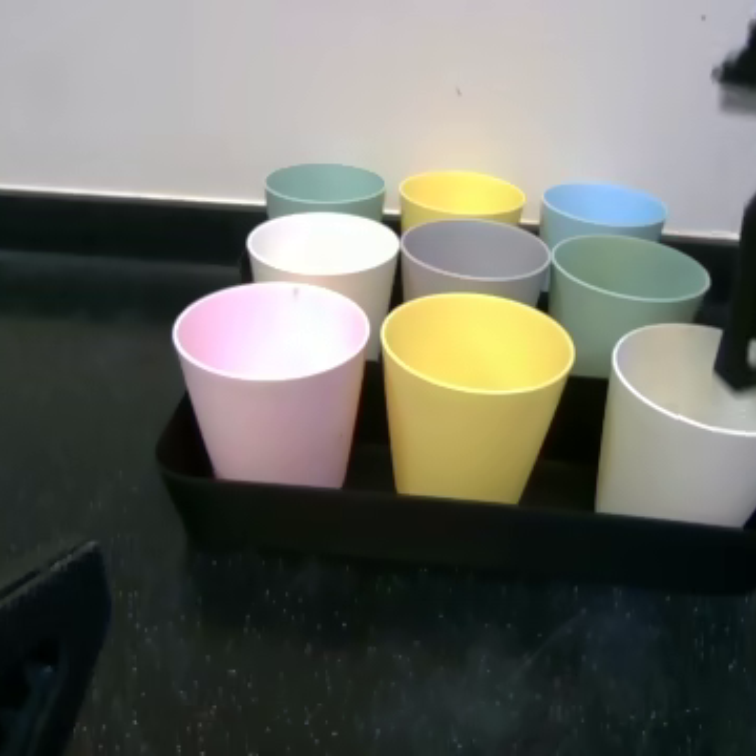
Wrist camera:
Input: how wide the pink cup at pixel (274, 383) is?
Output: 6.6 cm
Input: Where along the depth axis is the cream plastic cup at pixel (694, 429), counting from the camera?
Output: 23.7 cm
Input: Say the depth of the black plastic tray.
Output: 27.1 cm
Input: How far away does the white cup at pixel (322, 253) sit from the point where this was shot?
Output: 36.4 cm
